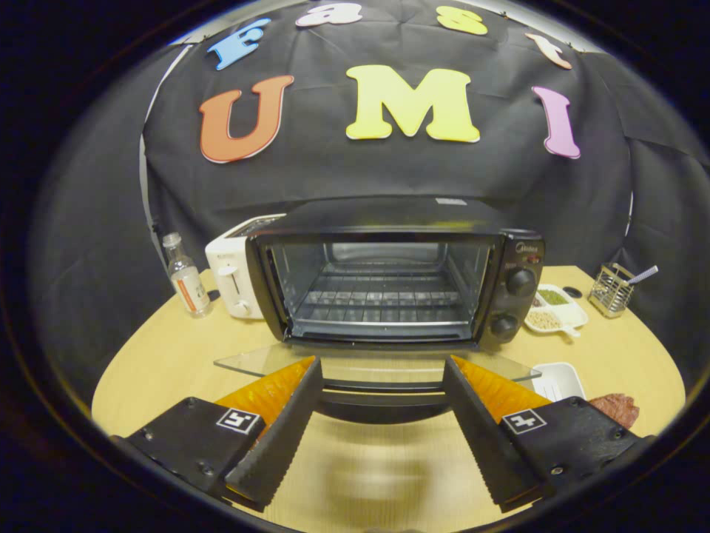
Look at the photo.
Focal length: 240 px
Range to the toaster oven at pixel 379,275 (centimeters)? 45.4 centimeters
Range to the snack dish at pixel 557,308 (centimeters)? 33.0 centimeters
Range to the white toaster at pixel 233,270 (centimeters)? 34.1 centimeters
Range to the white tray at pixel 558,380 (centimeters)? 18.1 centimeters
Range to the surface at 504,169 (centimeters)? 49.8 centimeters
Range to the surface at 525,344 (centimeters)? 28.6 centimeters
